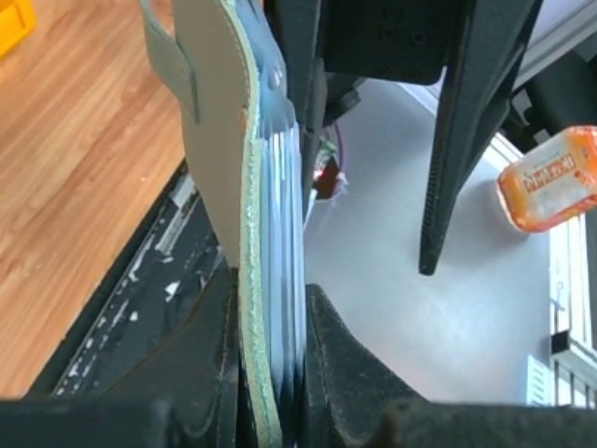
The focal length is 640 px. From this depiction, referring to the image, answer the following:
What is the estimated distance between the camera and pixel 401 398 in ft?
0.262

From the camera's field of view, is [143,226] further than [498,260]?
No

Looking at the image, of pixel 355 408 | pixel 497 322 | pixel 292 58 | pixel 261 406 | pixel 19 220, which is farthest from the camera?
pixel 497 322

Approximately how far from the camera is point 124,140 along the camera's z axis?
1.834ft

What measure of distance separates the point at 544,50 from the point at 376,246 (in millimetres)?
369

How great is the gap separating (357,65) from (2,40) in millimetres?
385

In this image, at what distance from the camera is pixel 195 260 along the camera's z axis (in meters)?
0.549

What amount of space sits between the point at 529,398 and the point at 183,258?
1.493 feet

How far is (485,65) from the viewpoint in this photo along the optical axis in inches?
6.18

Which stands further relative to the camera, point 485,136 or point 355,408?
point 485,136

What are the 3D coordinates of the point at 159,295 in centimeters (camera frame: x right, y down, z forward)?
(-11.2, 5.8, 51.3)

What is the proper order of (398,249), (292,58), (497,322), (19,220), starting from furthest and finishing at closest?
(497,322)
(398,249)
(19,220)
(292,58)

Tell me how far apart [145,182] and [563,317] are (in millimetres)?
607

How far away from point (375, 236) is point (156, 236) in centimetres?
26.9

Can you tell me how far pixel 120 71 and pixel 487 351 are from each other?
1.654 feet

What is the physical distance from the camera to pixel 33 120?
512 mm

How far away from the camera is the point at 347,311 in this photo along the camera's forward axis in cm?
63.2

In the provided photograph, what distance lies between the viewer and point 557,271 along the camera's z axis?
36.10 inches

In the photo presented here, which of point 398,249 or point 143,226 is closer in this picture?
point 143,226

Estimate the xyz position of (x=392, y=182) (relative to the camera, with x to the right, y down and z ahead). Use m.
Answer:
(0.114, -0.051, 0.779)

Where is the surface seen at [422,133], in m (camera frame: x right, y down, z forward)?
(0.169, -0.124, 0.875)

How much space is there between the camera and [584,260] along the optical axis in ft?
3.231

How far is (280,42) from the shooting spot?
16.3 centimetres
